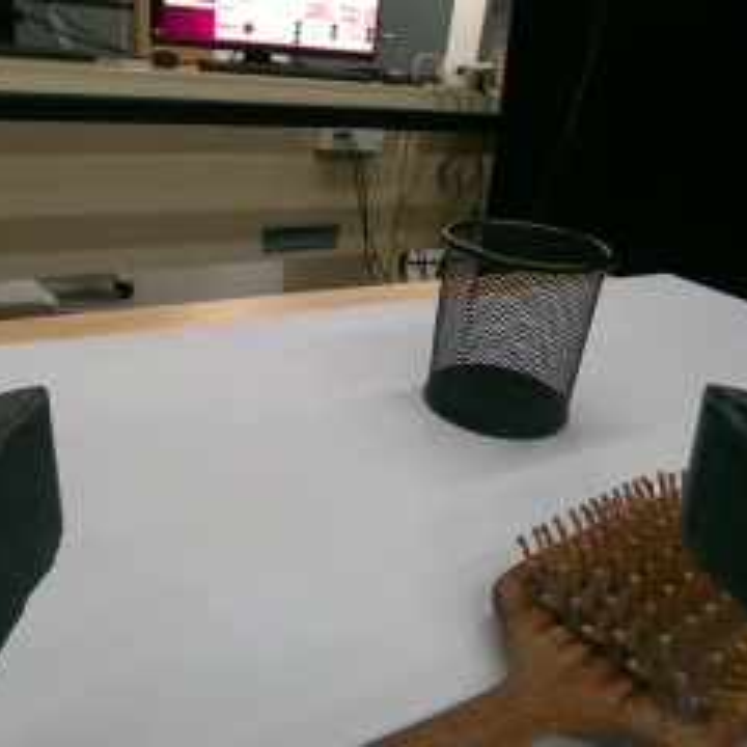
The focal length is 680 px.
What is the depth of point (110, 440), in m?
0.331
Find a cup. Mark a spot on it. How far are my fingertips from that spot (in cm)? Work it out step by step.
Where the fingertips would meet: pixel (354, 418), depth: about 11.4 cm
Cup: pixel (515, 328), depth: about 33.9 cm
Ahead = object depth - fingertip depth = 33.9 - 11.4 = 22.5 cm
Right of the fingertips: about 10.0 cm
Down from the fingertips: about -3.0 cm
Total distance = sqrt(ahead^2 + right^2 + down^2) = sqrt(22.5^2 + 10.0^2 + (-3.0)^2) = 24.8 cm
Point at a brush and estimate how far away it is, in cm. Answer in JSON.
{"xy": [636, 624], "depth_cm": 20.8}
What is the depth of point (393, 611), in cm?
24.1
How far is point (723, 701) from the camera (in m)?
0.192
